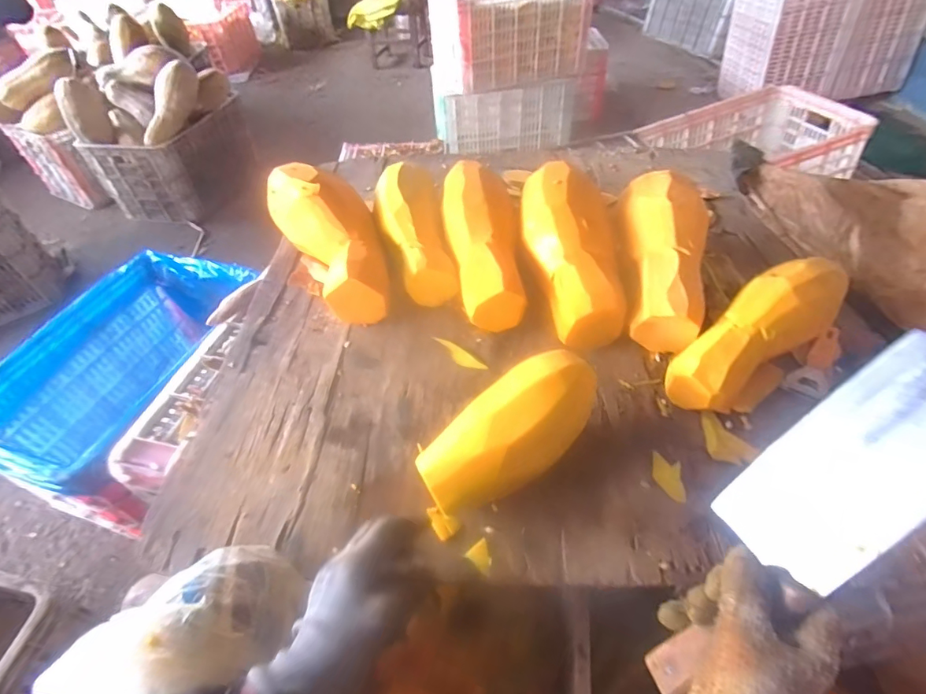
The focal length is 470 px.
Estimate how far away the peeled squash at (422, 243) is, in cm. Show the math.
Opposite edges: (397, 162), (433, 307)
Actual span ≈ 26.2 cm
Apparent span = √((433 − 397)² + (307 − 162)²) = 149 px
Distance from the camera = focal length × actual span / apparent span = 470 × 26.2 / 149 = 82.6 cm
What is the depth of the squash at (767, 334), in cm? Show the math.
Opposite edges: (670, 401), (838, 265)
Actual span ≈ 30.0 cm
Apparent span = √((838 − 670)² + (401 − 265)²) = 216 px
Distance from the camera = focal length × actual span / apparent span = 470 × 30.0 / 216 = 65.3 cm
